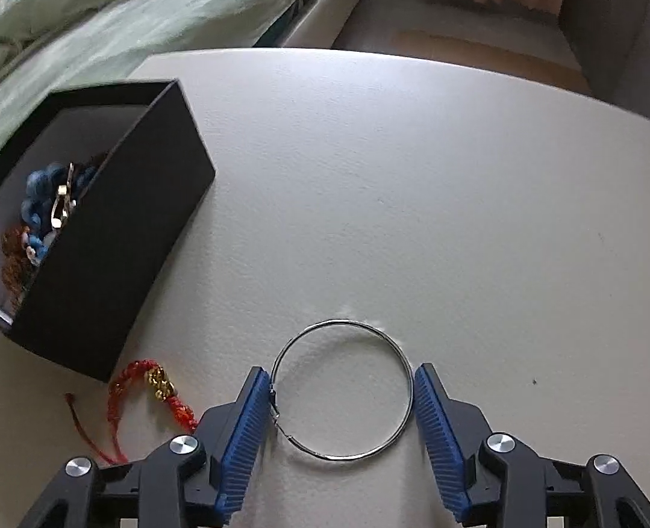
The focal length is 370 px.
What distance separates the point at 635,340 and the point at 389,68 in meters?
0.207

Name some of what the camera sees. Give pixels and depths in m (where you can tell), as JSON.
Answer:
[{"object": "gold charm", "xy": [155, 386], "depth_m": 0.127}, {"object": "black box", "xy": [128, 233], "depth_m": 0.130}, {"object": "thin silver hoop", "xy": [342, 389]}, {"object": "white table", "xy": [459, 197], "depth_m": 0.157}]

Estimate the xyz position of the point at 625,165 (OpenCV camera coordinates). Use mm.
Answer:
(176, -61, 160)

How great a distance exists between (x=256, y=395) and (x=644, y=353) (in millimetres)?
155

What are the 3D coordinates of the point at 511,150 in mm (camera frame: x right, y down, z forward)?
(96, -60, 170)

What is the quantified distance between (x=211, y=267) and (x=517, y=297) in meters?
0.126

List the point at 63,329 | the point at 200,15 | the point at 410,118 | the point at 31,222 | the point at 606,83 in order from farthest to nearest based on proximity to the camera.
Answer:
the point at 606,83 → the point at 200,15 → the point at 410,118 → the point at 31,222 → the point at 63,329

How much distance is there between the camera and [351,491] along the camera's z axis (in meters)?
0.104

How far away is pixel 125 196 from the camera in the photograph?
123 millimetres

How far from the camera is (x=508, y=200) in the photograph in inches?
6.08

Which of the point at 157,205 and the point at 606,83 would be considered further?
the point at 606,83

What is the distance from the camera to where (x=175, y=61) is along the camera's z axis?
252 millimetres

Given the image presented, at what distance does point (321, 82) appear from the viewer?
0.211 metres

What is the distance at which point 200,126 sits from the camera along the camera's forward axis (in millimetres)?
201

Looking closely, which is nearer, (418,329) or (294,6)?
(418,329)

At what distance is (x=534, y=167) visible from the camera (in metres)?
0.163

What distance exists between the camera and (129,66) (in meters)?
0.278

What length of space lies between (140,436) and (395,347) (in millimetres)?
103
